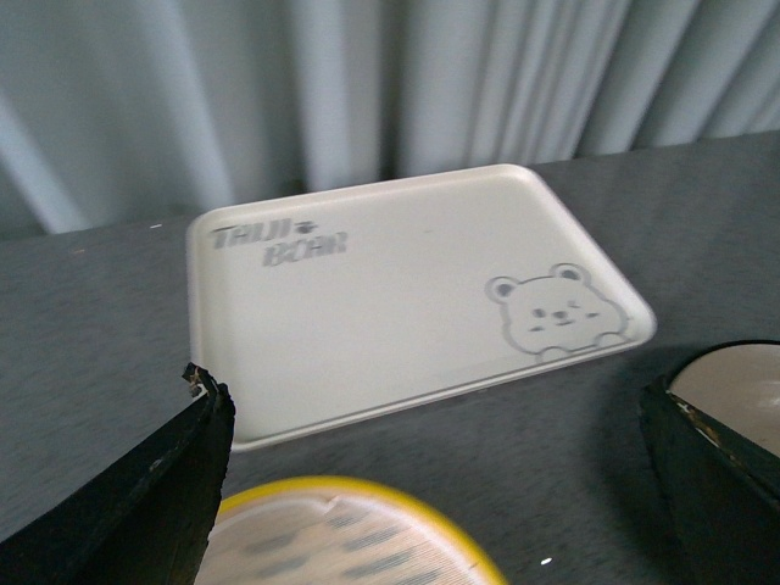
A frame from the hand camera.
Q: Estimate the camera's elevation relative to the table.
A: 32.7 centimeters
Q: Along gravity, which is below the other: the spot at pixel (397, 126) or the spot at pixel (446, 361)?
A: the spot at pixel (446, 361)
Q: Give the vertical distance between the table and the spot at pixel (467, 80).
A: 12.0 centimeters
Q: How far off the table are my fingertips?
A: 24.1 centimeters
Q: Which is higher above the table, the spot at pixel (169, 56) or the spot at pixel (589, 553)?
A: the spot at pixel (169, 56)
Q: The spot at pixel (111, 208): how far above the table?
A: 1.8 centimeters
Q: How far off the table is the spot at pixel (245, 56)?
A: 15.4 centimeters
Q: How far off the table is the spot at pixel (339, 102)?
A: 10.5 centimeters
